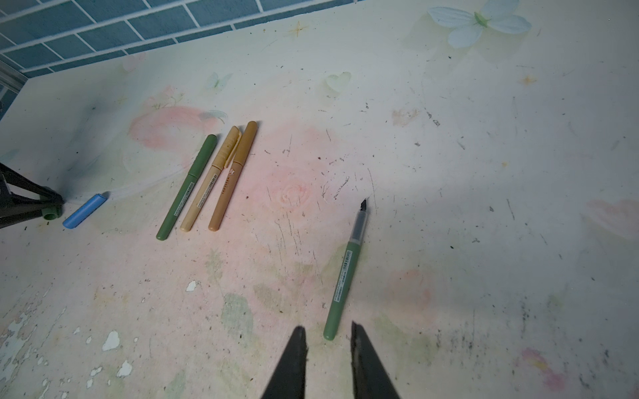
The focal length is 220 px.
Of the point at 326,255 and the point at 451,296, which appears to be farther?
the point at 326,255

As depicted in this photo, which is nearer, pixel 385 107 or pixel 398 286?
pixel 398 286

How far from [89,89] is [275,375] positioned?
2.058 ft

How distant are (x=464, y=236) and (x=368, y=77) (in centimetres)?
21.3

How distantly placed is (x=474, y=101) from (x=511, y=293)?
0.610 ft

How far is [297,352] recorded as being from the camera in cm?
7.7

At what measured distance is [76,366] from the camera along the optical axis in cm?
23.9

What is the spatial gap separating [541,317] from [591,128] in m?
0.176

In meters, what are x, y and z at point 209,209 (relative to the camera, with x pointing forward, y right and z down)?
(0.272, -0.140, 0.001)

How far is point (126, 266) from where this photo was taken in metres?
0.270

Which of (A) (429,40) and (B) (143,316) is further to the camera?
(A) (429,40)

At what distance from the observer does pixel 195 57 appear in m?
0.391

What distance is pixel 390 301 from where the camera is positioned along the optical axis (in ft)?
0.642

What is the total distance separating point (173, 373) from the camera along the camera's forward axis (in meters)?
0.214

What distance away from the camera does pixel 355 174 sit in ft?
0.806

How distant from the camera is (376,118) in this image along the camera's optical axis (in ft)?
0.870

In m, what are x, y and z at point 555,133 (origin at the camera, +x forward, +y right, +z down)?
(0.216, 0.221, -0.069)

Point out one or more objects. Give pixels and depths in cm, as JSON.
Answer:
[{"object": "uncapped green pen", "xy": [343, 276], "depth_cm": 20.1}]
